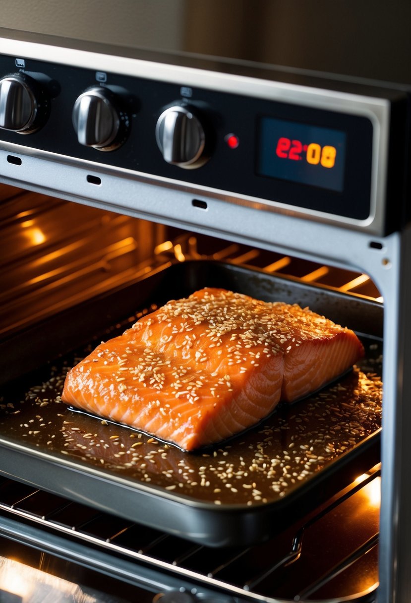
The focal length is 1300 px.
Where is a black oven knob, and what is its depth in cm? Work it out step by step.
Location: (99, 120)
Opposite edges: (87, 90), (112, 150)
Size in pixels = √((112 - 87)² + (150 - 90)²) = 65 px
Actual size ≈ 4.5 cm
Depth = focal length · actual size / size in pixels = 1300 · 4.5 / 65 = 90.0 cm
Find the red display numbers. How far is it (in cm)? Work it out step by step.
Location: (309, 150)
Opposite edges: (276, 146), (335, 158)
Size in pixels = √((335 - 276)² + (158 - 146)²) = 60 px
Actual size ≈ 3.8 cm
Depth = focal length · actual size / size in pixels = 1300 · 3.8 / 60 = 82.3 cm
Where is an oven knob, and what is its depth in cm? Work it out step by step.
Location: (181, 137)
Opposite edges: (170, 106), (192, 167)
Size in pixels = √((192 - 170)² + (167 - 106)²) = 65 px
Actual size ≈ 4.3 cm
Depth = focal length · actual size / size in pixels = 1300 · 4.3 / 65 = 86.0 cm
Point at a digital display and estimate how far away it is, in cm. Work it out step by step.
Location: (302, 153)
Opposite edges: (259, 139), (343, 167)
Size in pixels = √((343 - 259)² + (167 - 139)²) = 89 px
Actual size ≈ 5.7 cm
Depth = focal length · actual size / size in pixels = 1300 · 5.7 / 89 = 83.3 cm
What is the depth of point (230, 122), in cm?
85.6
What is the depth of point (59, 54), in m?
0.91
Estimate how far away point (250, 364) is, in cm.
110.4
